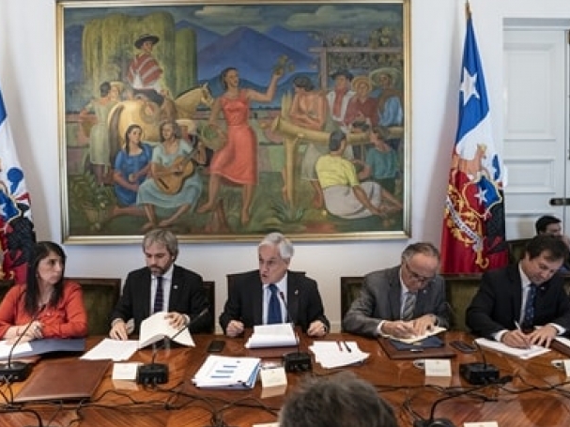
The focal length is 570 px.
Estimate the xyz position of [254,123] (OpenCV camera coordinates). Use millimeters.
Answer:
(-242, -686, 4348)

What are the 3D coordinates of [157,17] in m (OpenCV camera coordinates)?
(-0.97, -1.48, 4.25)

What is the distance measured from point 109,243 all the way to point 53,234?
0.47 m

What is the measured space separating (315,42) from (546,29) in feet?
6.60

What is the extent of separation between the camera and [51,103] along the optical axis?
4251 millimetres

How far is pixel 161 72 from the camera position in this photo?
4.27m

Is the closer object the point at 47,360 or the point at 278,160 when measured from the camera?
the point at 47,360

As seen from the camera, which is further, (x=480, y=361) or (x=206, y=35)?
(x=206, y=35)

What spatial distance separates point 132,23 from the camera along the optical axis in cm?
423

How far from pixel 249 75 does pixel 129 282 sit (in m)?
1.92

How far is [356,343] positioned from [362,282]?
0.79 meters

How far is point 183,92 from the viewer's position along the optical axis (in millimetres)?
4288

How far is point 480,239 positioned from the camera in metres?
4.37

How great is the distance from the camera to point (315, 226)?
444cm

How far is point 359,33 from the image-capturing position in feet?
14.4

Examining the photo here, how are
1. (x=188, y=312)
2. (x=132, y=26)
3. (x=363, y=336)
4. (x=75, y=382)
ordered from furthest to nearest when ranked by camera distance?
(x=132, y=26)
(x=188, y=312)
(x=363, y=336)
(x=75, y=382)

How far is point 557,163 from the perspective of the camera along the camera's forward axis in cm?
503

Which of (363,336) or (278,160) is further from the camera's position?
(278,160)

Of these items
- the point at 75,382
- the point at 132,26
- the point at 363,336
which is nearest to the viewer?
the point at 75,382

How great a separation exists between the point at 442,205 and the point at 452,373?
106 inches

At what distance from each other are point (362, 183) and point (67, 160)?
2.27 meters

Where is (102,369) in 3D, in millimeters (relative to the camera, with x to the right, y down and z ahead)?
(-685, 586, 2082)

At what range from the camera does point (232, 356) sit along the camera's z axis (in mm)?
2294
